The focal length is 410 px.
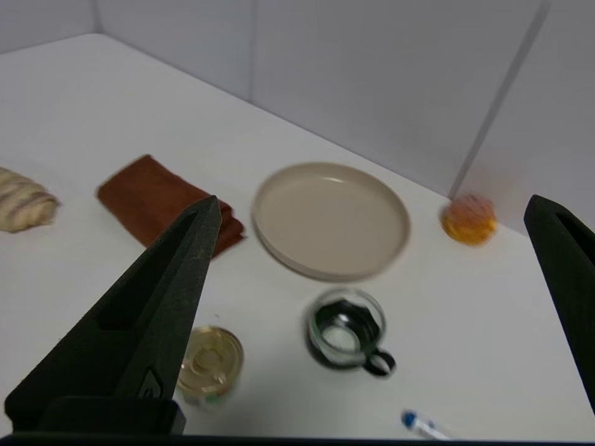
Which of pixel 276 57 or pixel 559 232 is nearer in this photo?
pixel 559 232

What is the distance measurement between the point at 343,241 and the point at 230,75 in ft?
1.336

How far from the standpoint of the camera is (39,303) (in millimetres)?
425

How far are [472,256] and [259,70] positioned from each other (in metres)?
0.466

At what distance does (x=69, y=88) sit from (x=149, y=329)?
760 mm

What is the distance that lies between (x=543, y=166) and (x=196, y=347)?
1.606 feet

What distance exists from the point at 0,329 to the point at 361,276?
14.38 inches

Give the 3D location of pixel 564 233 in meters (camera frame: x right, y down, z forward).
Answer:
(0.070, 0.003, 0.099)

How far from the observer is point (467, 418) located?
383 mm

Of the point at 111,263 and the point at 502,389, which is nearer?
the point at 502,389

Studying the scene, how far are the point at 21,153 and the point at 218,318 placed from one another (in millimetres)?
376

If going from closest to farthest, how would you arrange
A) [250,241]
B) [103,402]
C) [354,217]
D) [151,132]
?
[103,402] < [250,241] < [354,217] < [151,132]

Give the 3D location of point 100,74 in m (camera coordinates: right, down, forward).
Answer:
(-0.351, -0.267, 0.759)

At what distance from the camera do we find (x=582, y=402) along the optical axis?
406 mm

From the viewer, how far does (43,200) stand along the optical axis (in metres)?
0.490

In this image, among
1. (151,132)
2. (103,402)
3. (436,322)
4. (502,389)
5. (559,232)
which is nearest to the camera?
(103,402)

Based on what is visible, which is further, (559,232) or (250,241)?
(250,241)

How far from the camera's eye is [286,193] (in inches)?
22.94

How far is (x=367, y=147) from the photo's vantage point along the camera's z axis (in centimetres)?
66.8

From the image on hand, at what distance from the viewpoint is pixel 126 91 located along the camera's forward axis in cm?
72.8

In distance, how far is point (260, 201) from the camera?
54.6cm

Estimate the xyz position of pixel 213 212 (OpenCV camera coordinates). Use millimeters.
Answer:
(-25, -3, 125)

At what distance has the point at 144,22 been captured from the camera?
796mm
